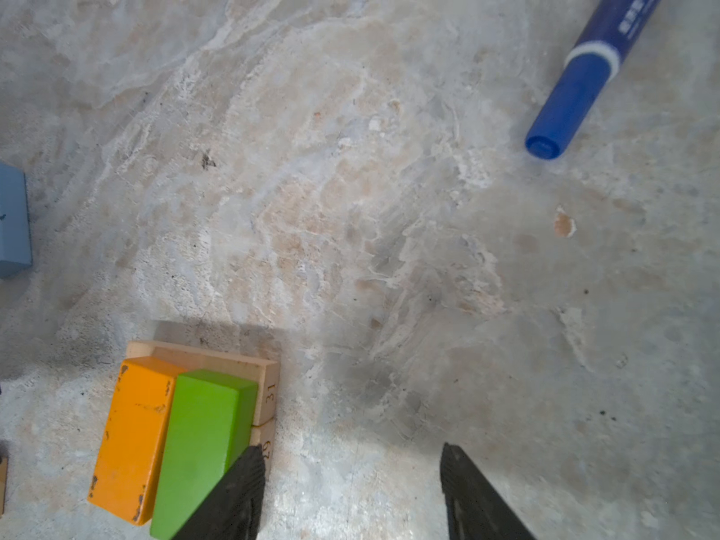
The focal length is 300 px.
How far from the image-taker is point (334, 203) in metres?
0.150

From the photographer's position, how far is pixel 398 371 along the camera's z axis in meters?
0.132

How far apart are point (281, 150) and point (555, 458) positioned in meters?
0.178

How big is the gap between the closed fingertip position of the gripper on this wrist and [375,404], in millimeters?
43

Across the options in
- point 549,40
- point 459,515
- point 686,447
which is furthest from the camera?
point 549,40

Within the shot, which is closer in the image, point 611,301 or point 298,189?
point 611,301

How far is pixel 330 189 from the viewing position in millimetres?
152

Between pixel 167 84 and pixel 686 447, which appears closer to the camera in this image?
pixel 686 447

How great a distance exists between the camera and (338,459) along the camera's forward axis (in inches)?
5.15

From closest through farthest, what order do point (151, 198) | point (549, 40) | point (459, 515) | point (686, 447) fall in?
point (459, 515), point (686, 447), point (549, 40), point (151, 198)

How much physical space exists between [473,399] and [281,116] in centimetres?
15.9

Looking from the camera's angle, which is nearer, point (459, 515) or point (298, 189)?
point (459, 515)

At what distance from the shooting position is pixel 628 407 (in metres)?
0.116

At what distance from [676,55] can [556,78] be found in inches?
1.67

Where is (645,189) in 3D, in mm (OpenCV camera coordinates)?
(113, -29, 127)

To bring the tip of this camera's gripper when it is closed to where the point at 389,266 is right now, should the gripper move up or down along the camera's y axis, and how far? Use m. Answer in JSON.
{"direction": "up", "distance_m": 0.057}

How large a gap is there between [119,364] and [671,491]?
0.252 meters

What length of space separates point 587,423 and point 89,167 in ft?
0.935

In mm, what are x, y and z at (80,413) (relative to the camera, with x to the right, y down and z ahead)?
(-157, 75, 159)

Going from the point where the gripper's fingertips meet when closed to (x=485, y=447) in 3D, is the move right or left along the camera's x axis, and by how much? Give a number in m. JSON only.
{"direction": "right", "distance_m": 0.056}

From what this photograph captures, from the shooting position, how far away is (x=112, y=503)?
0.117m

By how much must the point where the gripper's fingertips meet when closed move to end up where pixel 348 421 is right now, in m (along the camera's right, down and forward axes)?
(-0.001, 0.008, 0.042)

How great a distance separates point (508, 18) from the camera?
148mm

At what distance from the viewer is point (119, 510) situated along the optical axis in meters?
0.116

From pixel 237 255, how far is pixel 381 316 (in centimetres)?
8.0

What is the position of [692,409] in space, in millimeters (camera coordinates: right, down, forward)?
(122, 48, 112)

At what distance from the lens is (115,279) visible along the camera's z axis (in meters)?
0.167
